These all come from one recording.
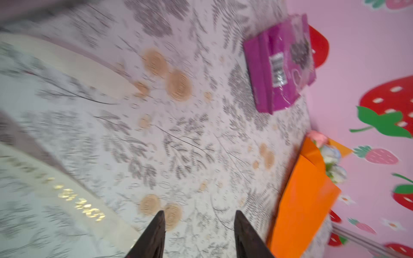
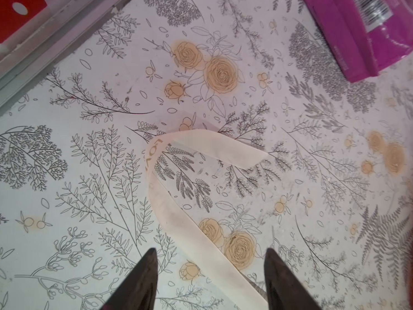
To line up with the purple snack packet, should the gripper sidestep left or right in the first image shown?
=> right
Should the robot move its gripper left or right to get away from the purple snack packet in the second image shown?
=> left
